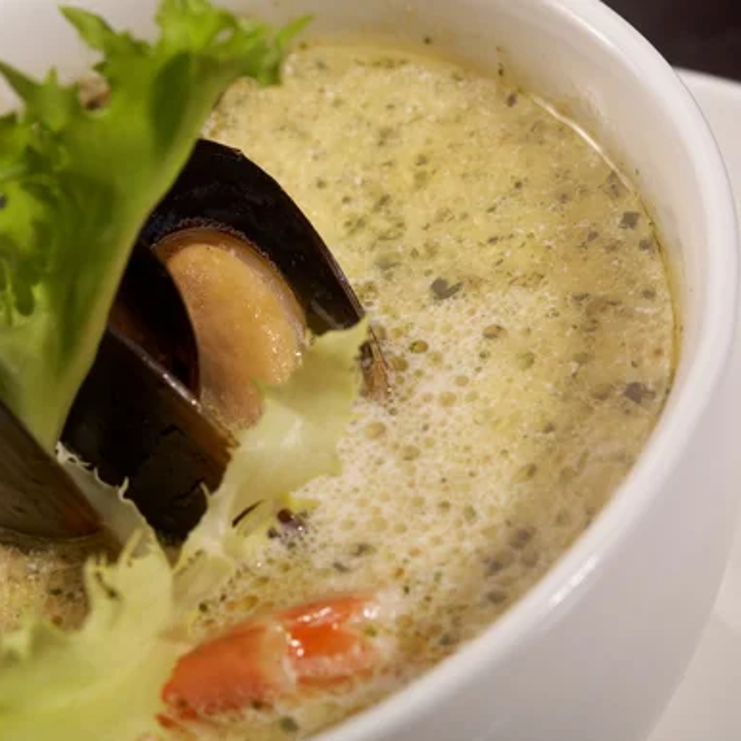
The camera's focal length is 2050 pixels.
1. Give the depth of the shrimp relative to the camera.
Roughly 9.2 inches from the viewpoint.
